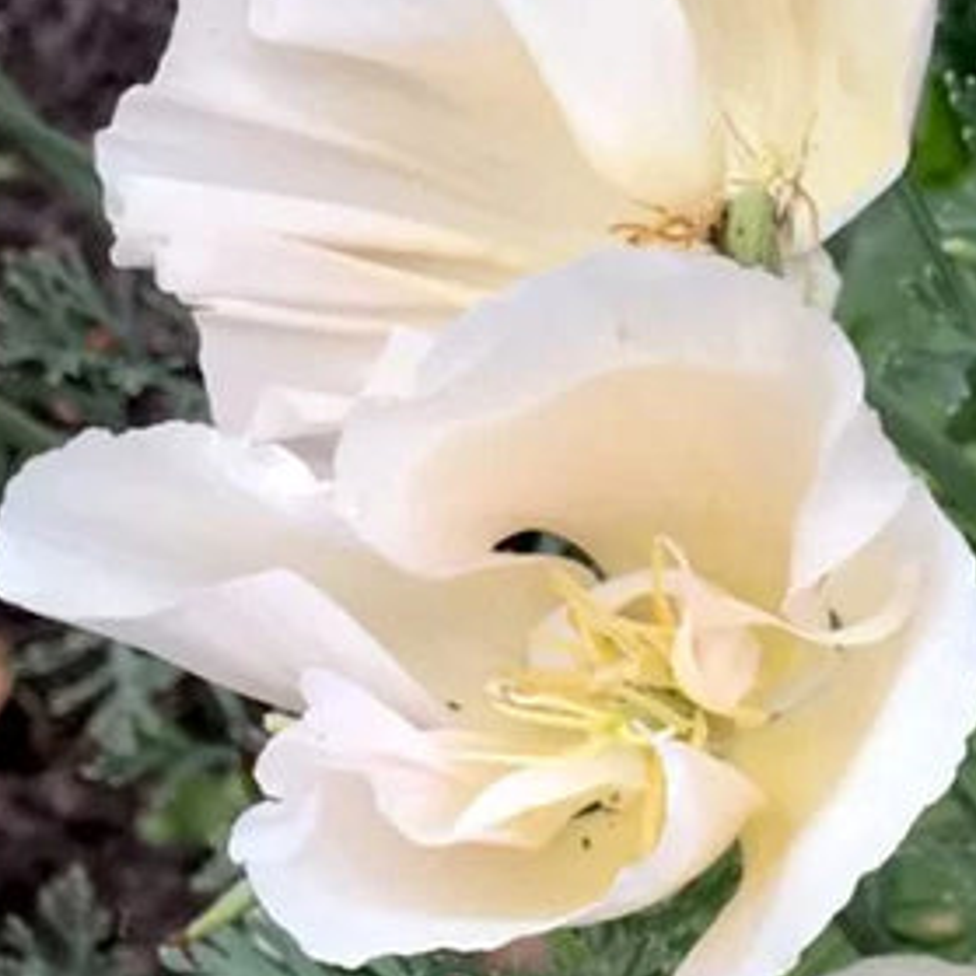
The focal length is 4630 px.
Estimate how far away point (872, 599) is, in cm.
28.9
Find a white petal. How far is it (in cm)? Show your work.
Position in the image: (246, 571)
Edge pixels: (1, 508), (519, 641)
Span in pixels = sqrt((519 - 1)**2 + (641 - 508)**2) = 535 px
True span ~ 3.3 cm
Distance from the camera = focal length * true span / span in pixels = 4630 * 3.3 / 535 = 28.6 cm
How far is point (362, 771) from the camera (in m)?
0.283
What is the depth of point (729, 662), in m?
0.302
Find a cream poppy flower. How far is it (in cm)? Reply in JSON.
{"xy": [561, 666], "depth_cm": 30.6}
